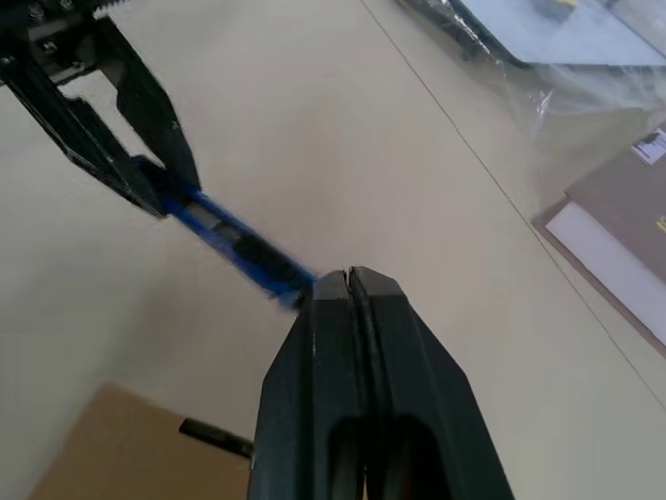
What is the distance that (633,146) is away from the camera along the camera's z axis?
314 millimetres

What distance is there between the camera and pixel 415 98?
0.351 metres

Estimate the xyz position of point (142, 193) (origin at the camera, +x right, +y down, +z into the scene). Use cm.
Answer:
(-7.1, -2.1, 15.5)

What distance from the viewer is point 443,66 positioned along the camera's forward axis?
0.380 m

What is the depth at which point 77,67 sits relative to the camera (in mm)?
155

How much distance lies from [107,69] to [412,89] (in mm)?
258

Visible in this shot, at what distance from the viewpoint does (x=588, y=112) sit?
1.239 feet

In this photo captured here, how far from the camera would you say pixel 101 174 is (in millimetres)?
145

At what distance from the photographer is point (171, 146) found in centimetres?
16.1

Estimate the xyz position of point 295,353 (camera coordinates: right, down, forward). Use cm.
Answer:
(-0.6, 1.7, 6.8)

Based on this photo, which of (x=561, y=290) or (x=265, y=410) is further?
(x=561, y=290)

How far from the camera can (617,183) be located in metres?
0.291

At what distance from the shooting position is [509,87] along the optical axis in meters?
0.373

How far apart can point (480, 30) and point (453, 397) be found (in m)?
0.396

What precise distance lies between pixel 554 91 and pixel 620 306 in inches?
7.80

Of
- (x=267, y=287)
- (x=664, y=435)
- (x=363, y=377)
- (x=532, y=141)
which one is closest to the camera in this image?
(x=363, y=377)

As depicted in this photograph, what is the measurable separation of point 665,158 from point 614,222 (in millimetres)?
93

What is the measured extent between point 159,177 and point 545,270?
0.808 ft

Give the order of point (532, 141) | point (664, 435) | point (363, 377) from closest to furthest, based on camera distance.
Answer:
point (363, 377) < point (664, 435) < point (532, 141)

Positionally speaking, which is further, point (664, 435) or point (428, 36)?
point (428, 36)

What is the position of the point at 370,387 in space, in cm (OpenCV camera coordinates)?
(0.5, 2.0, 6.1)

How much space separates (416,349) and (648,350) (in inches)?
10.98
